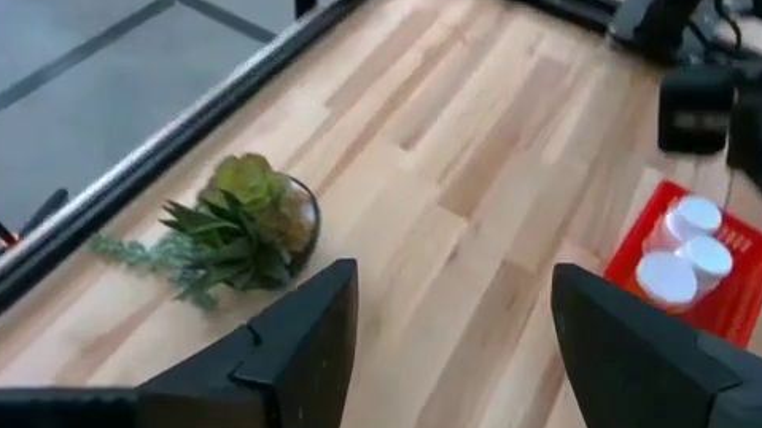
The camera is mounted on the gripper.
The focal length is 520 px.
If this photo were placed immediately to the right of another photo, would the pill bottle near [692, 218] be closer to the join than to this photo's outer edge?
No
To come at the pill bottle near [692, 218] from its side facing away from the gripper, should you approach it from its right or left, in the camera's view?
Right
